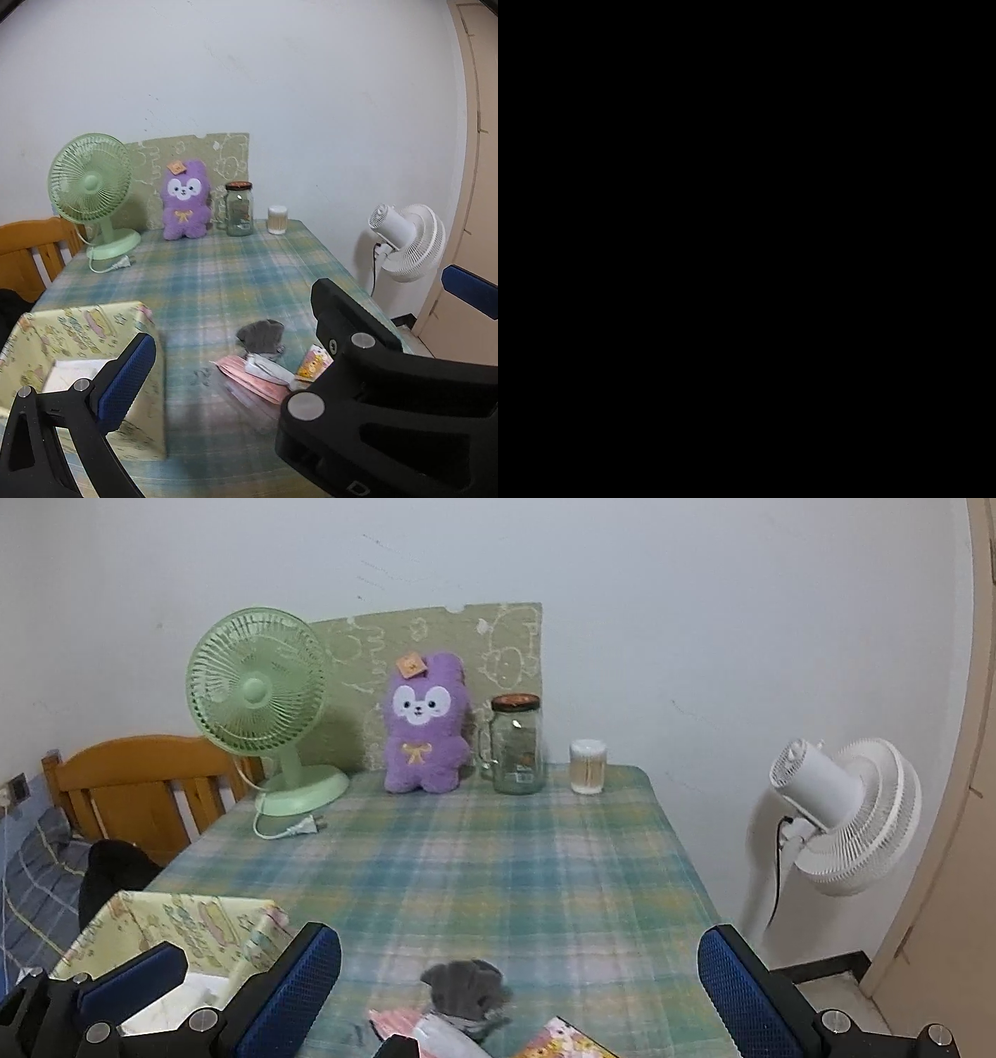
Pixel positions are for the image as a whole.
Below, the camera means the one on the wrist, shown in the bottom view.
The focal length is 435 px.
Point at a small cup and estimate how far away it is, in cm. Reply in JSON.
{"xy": [586, 765], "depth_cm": 63.0}
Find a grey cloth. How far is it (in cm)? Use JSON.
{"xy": [466, 985], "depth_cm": 27.0}
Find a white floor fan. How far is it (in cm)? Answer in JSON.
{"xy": [846, 811], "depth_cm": 55.7}
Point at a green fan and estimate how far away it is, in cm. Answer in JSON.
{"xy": [261, 715], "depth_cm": 51.5}
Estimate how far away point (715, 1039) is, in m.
0.263
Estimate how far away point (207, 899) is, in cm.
27.3
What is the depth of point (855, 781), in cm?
55.8
